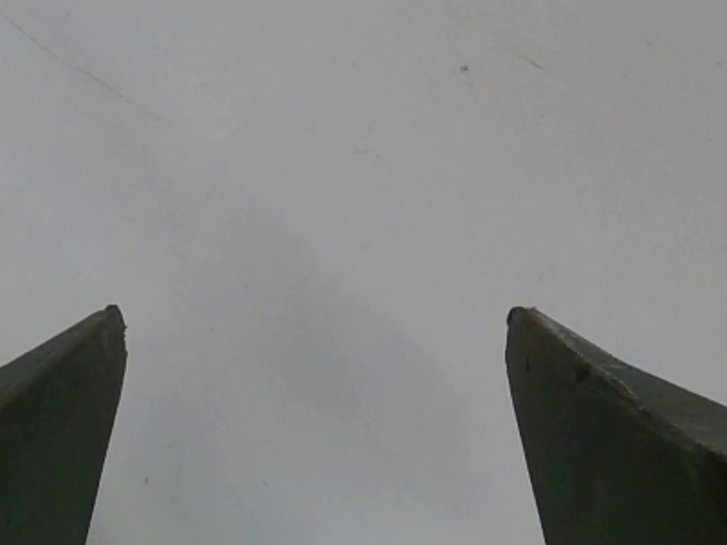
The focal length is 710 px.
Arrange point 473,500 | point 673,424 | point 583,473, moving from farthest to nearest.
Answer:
point 473,500 > point 583,473 > point 673,424

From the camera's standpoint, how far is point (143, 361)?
340 millimetres

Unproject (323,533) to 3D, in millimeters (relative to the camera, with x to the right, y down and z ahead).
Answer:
(-18, 117, 322)

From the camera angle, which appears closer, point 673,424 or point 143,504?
point 673,424

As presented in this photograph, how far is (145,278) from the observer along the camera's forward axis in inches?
13.69

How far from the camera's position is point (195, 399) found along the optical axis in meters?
0.335

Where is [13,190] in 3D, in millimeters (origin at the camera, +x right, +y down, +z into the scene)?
(-185, -43, 360)

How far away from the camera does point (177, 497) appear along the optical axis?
12.87 inches

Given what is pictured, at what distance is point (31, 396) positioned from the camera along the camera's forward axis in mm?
99

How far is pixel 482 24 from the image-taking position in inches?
14.51

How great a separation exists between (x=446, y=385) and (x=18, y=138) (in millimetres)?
258

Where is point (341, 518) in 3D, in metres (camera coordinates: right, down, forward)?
(-0.010, 0.111, 0.323)

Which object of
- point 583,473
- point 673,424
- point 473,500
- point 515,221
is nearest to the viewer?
point 673,424

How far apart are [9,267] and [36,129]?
7.7 centimetres

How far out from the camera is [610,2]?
368mm

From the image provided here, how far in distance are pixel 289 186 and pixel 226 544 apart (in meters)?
0.172

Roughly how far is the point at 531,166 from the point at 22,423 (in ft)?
0.974

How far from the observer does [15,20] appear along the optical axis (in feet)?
1.249

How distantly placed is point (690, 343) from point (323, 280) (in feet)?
0.564

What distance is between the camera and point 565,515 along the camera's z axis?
0.118 meters

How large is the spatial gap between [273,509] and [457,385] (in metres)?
0.102

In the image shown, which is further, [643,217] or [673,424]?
[643,217]

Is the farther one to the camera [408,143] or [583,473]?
[408,143]
